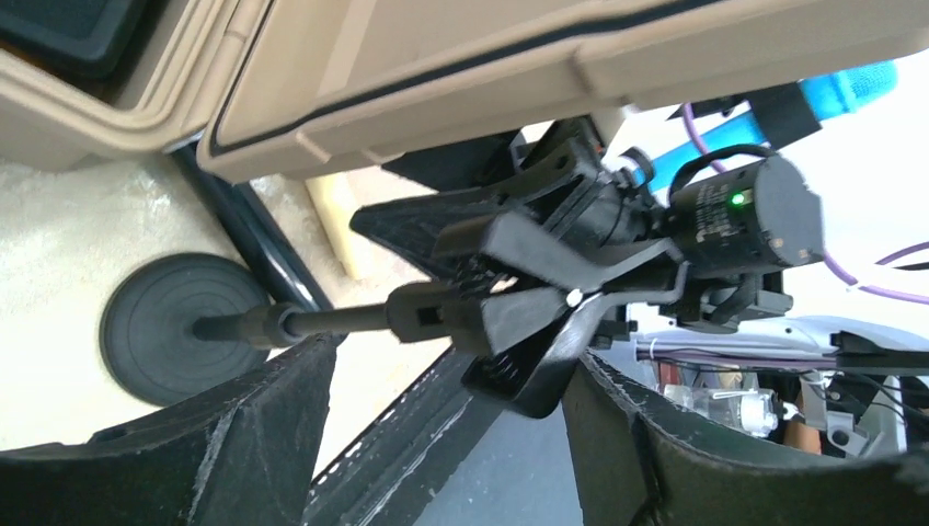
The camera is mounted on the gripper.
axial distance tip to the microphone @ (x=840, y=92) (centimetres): 27.1
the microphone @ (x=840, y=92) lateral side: right
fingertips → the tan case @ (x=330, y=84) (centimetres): 8.7
